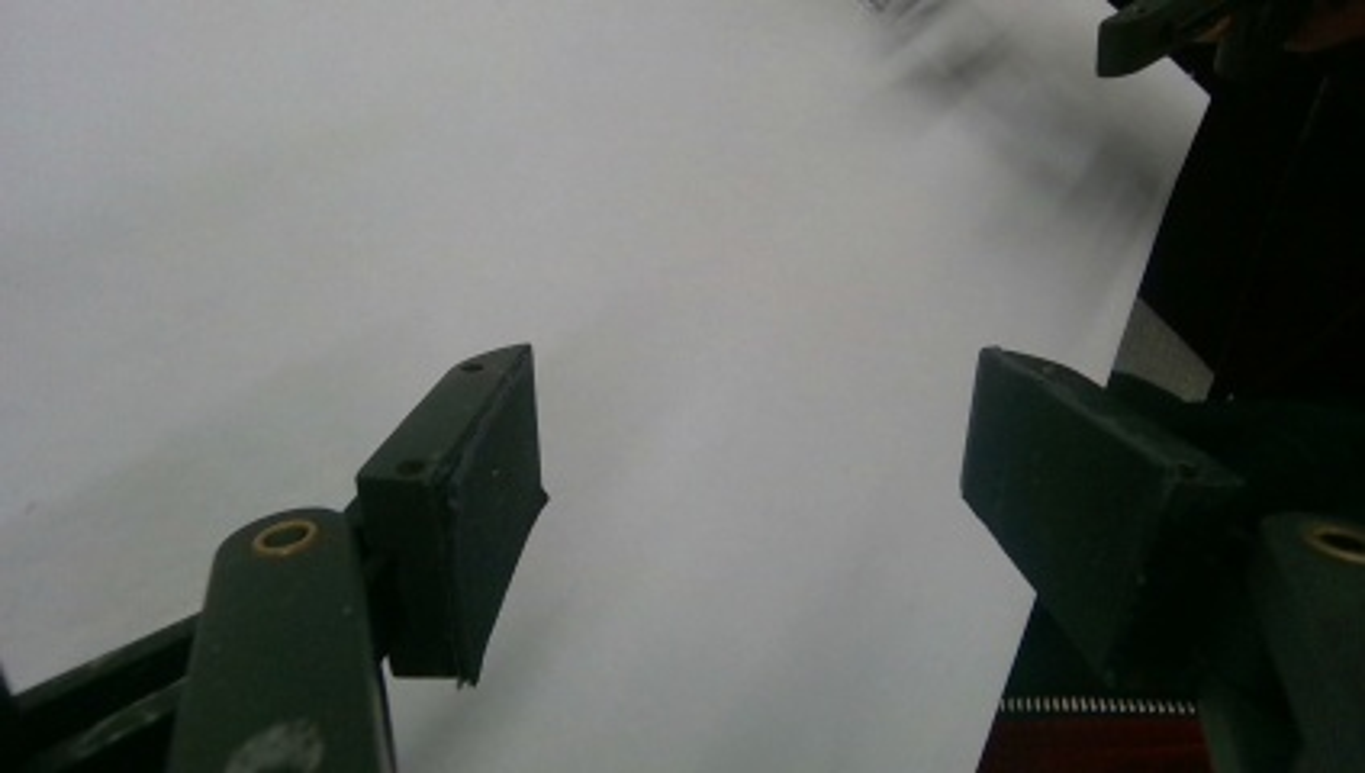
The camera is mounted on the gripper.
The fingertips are 0.06 m off the table.
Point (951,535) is 0.00 m above the table.
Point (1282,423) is 0.02 m above the table.
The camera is 0.15 m above the table.
